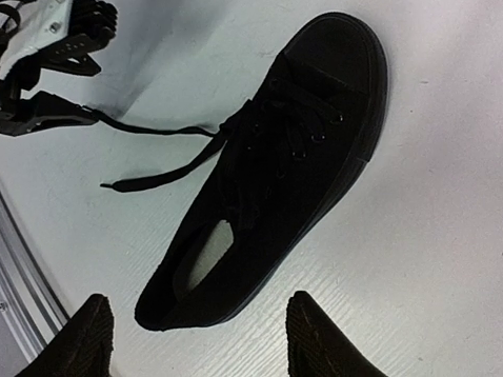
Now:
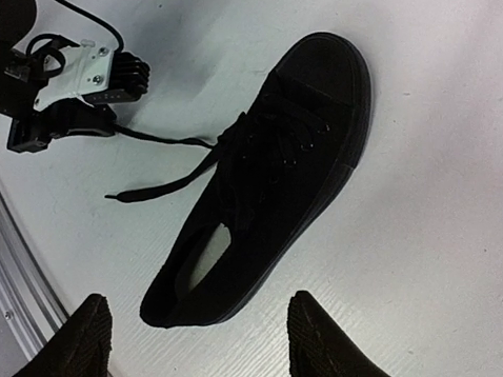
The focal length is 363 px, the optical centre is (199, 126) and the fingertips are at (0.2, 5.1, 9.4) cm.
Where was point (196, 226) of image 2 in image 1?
[195, 224]
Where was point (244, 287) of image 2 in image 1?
[247, 288]
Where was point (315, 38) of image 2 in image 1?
[327, 18]
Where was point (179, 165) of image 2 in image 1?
[178, 154]
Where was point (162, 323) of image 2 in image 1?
[159, 326]
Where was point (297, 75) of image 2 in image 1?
[308, 58]
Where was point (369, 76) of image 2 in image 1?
[386, 61]
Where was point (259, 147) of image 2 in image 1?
[266, 138]
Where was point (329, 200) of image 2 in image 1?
[340, 196]
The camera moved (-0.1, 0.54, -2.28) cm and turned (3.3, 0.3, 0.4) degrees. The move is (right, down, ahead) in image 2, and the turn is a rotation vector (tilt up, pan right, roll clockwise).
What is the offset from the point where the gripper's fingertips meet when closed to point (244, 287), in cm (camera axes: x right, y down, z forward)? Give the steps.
In image 1: (247, 288)
Lens distortion: large, but it mostly cancels out here
Without the rotation = (247, 288) rotated by (-3.3, -0.3, -0.4) degrees = (248, 313)
Parallax in y = 313 − 287 = 26 px
Pixels from centre = 313 − 126 = 187 px
Depth = (focal length × move down − pixels from centre × move ahead) / parallax = (363 × 0.54 − 187 × (-2.28)) / 26 = (196.02 − (-426.36)) / 26 = 622.38 / 26 = 23.9 cm
Right of the camera ≈ 3.2 cm
Down from the camera ≈ 11.5 cm
Offset = (right, down, depth) − fingertips = (3.2, 11.5, 23.9) − (0.2, 5.1, 9.4) = (3.0, 6.4, 14.5) cm
Between the fingers? no
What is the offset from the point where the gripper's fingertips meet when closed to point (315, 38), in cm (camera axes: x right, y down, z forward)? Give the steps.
In image 1: (327, 18)
Lens distortion: too large to triangulate
Depth ≈ 25.4 cm
Right of the camera ≈ 8.5 cm
Down from the camera ≈ -6.5 cm
Offset = (right, down, depth) − fingertips = (8.5, -6.5, 25.4) − (0.2, 5.1, 9.4) = (8.3, -11.6, 16.0) cm
Between the fingers? no
